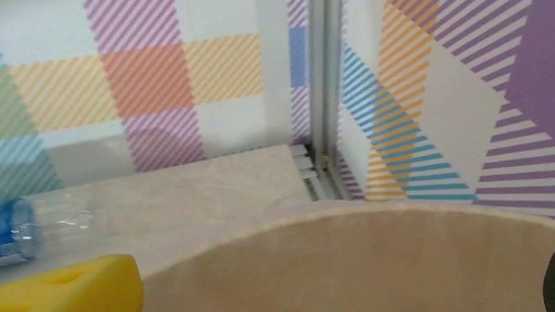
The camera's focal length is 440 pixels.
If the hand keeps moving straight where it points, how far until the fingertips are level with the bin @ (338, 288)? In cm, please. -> 3.3 centimetres
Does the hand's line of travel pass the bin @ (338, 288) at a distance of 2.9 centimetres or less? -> no
